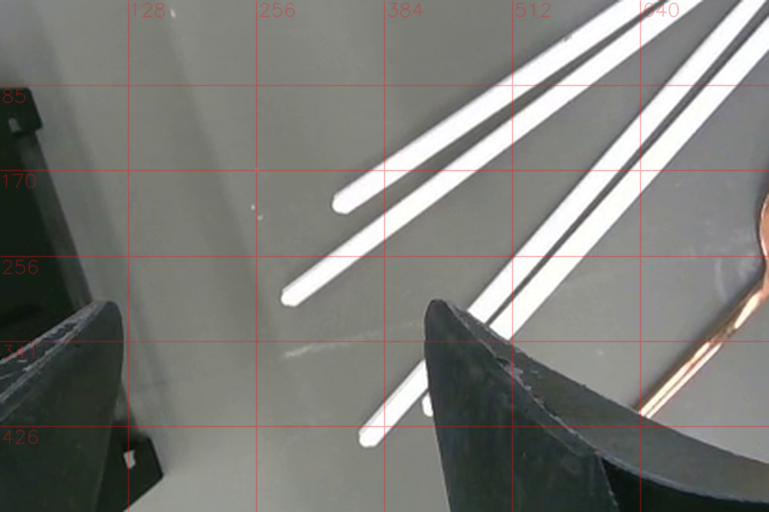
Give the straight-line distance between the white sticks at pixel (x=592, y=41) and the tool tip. 14.8 cm.
